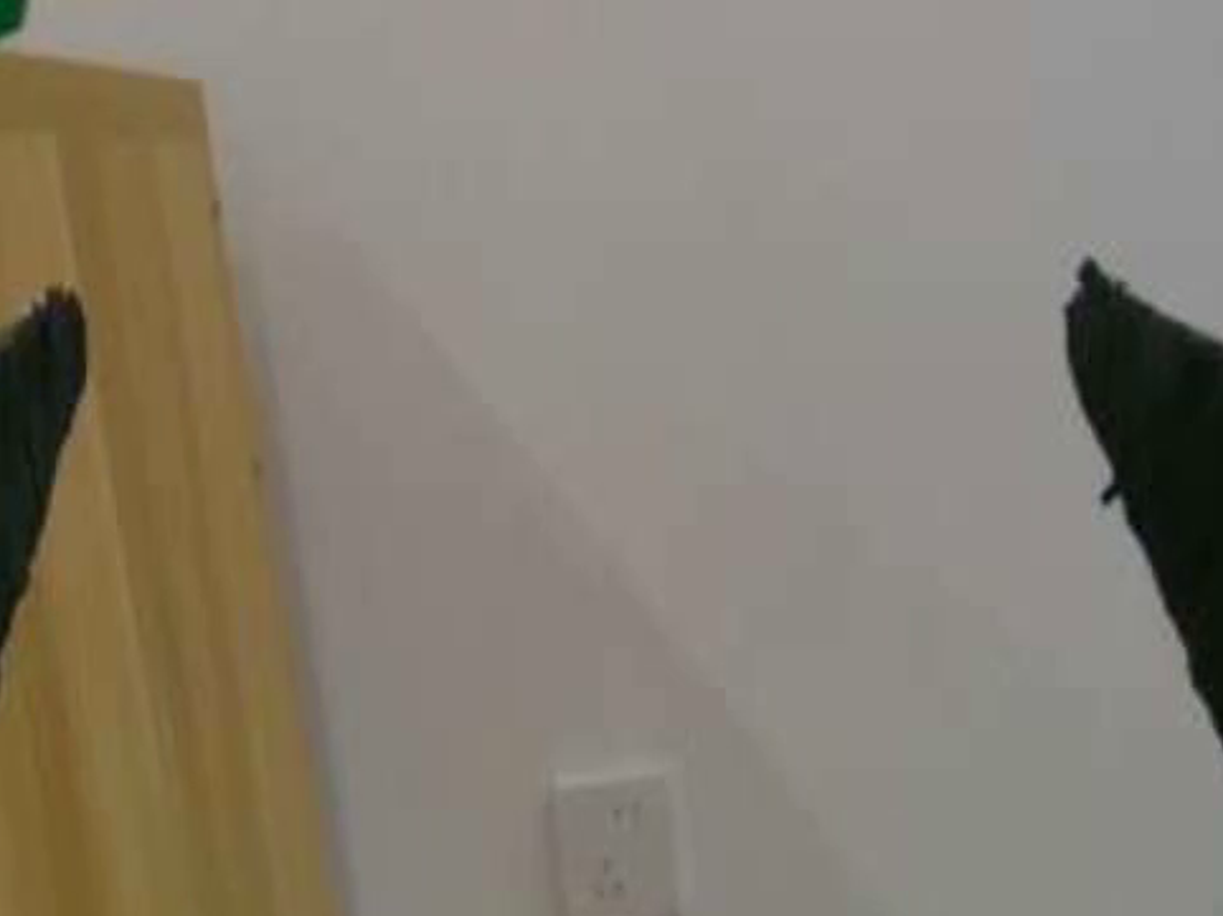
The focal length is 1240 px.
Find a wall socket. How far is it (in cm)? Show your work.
Location: (612, 815)
Edge pixels: (555, 854), (682, 845)
Size in the image = √((682 − 555)² + (854 − 845)²) = 127 px
Actual size ≈ 8.8 cm
Distance from the camera = focal length × actual size ÷ size in the image = 1240 × 8.8 ÷ 127 = 85.9 cm
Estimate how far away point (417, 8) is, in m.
0.823
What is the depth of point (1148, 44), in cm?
78.2
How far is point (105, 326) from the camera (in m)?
0.571
